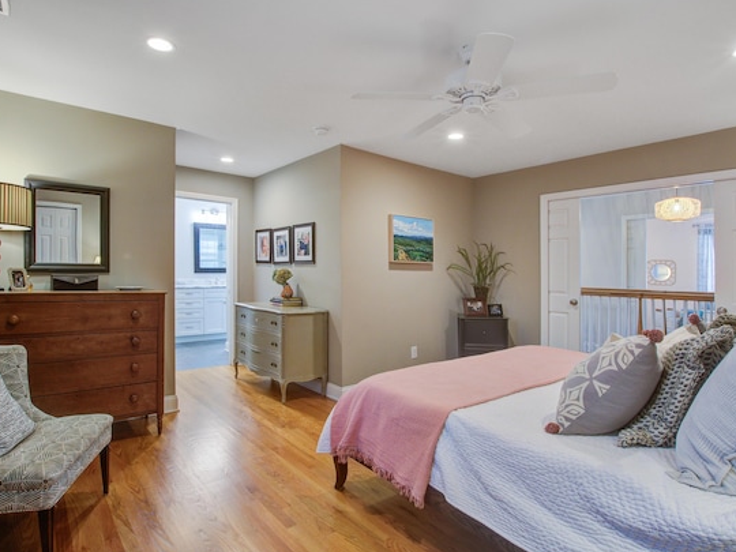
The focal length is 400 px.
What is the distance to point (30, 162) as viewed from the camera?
2.70 m

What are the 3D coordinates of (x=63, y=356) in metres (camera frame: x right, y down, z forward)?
(-1.91, 0.50, 2.45)

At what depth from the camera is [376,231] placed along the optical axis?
13.3ft

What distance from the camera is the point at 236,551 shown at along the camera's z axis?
1714 mm

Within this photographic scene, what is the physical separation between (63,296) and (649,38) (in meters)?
3.62

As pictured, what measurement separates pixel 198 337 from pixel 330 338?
3.76m

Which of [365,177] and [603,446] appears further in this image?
[365,177]

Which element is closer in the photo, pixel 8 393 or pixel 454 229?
pixel 8 393

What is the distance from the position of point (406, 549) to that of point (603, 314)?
4.90 meters

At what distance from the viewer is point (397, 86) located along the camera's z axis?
2578 millimetres

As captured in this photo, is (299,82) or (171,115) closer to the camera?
(299,82)

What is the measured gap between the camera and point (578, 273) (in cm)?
431

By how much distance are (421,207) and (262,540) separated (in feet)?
11.6

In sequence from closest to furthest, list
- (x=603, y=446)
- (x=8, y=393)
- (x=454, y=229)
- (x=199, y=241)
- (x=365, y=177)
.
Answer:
(x=603, y=446) < (x=8, y=393) < (x=365, y=177) < (x=454, y=229) < (x=199, y=241)

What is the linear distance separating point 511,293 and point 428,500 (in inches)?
126

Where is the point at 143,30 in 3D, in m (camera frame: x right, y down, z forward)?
(-1.12, -1.22, 1.94)

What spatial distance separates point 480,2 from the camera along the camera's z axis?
5.87ft

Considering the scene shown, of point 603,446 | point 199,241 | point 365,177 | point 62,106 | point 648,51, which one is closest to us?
point 603,446

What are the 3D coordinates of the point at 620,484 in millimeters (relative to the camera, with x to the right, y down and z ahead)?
(722, 597, 1196)

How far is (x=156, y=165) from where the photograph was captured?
128 inches

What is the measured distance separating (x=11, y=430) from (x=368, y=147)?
129 inches

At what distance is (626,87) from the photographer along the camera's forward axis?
2.66 m

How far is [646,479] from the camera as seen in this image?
1188 mm
